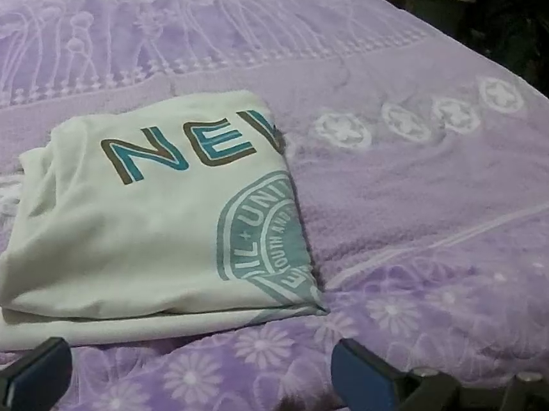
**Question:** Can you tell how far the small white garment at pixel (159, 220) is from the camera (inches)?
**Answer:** 14.4 in.

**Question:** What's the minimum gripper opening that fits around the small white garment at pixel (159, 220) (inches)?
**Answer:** 9.3 in.

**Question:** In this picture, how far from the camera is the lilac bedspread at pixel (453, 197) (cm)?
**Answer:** 44.3 cm.

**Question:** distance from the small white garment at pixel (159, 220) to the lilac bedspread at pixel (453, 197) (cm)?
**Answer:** 30.2 cm.

